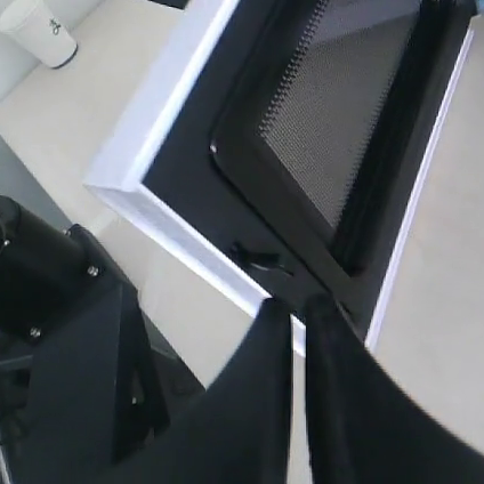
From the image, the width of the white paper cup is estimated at 6.6 cm.
